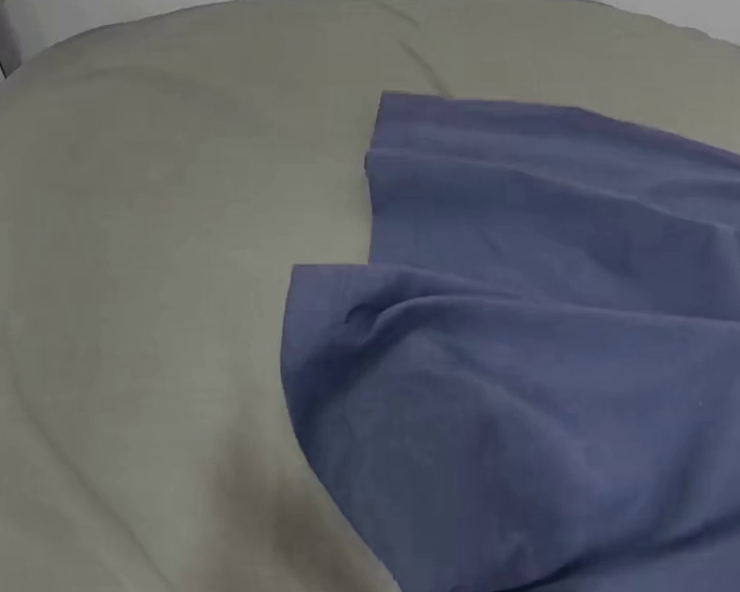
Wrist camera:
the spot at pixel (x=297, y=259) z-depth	199 millimeters
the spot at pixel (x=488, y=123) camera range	271 millimeters
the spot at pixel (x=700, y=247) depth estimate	200 millimeters
